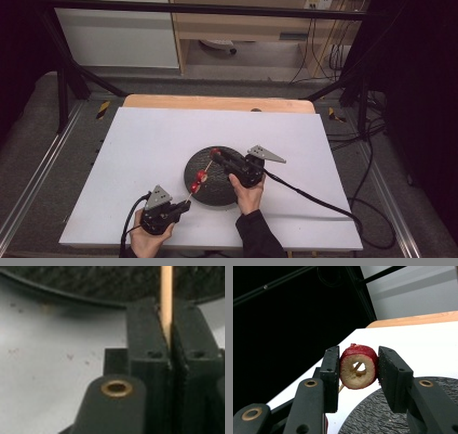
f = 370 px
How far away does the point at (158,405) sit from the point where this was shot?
About 0.081 metres from the camera.
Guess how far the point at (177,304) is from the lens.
Approximately 0.102 metres.
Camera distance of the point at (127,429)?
0.063 metres or so.
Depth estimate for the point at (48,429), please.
The depth is 0.143 metres.
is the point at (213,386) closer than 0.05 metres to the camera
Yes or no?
no
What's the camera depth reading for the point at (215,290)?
The camera is 0.162 metres from the point at (215,290).
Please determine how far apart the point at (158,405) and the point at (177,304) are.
About 0.033 metres apart.
